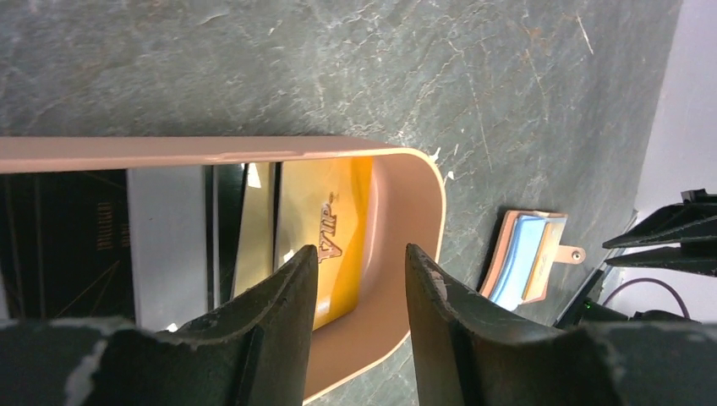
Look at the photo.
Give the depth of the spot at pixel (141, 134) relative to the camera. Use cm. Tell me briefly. The camera sees the spot at pixel (141, 134) at a depth of 11.9 centimetres.
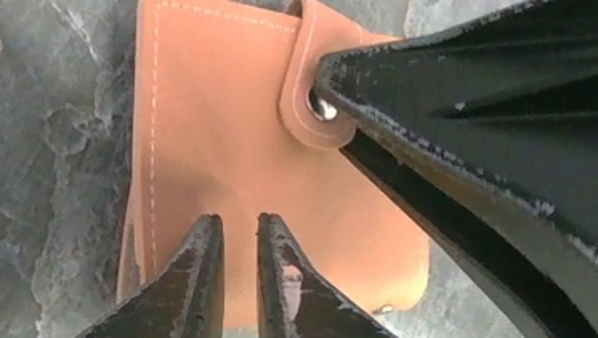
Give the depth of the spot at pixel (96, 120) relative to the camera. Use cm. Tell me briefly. The camera sees the spot at pixel (96, 120) at a depth of 14.6 centimetres.
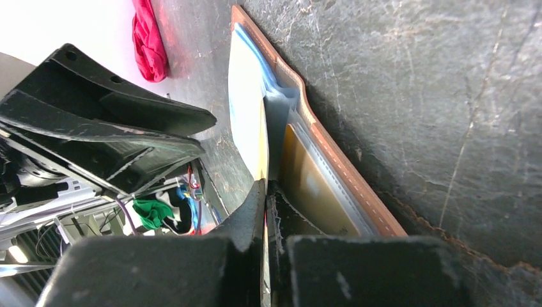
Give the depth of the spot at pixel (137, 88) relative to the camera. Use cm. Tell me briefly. The camera sees the spot at pixel (137, 88) at a depth of 21.2 centimetres.
